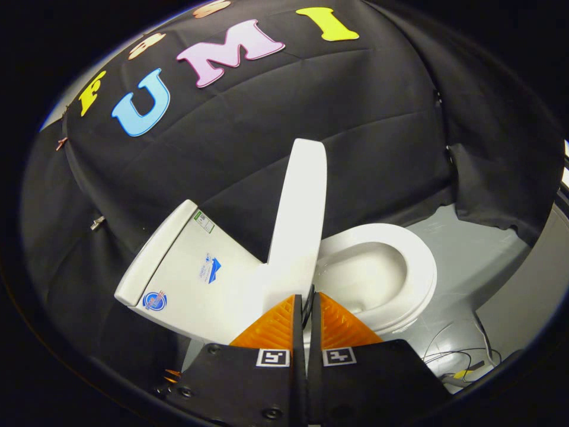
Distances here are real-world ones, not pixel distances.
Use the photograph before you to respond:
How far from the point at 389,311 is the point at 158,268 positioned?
1.585 feet

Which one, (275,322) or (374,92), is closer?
(275,322)

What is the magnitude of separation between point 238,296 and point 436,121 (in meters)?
1.148

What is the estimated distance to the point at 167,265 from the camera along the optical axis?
1.147 ft

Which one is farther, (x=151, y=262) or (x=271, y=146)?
(x=271, y=146)

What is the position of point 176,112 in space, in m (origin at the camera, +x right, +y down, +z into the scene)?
(-0.438, -0.459, 0.580)

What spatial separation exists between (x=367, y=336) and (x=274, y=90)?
30.49 inches

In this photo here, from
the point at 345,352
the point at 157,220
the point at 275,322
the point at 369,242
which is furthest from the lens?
the point at 157,220

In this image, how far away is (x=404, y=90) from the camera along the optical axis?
0.536m

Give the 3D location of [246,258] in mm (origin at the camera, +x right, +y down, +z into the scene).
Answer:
(-122, 163, 594)

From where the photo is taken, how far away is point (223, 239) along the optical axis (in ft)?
1.835

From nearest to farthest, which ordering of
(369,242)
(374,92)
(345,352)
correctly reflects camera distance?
(345,352)
(369,242)
(374,92)

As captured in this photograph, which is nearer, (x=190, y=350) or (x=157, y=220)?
(x=157, y=220)

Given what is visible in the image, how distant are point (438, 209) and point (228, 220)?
1.179 m

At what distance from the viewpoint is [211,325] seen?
0.352 metres

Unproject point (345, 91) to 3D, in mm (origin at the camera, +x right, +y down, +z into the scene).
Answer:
(212, -535, 570)

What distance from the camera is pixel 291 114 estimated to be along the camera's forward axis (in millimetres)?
631

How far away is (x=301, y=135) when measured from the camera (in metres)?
0.678

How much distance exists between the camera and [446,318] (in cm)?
43.4

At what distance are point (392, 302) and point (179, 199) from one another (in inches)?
34.75

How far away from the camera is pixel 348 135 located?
2.221 feet

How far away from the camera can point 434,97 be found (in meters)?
0.528

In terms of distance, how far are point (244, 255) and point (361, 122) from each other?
709mm
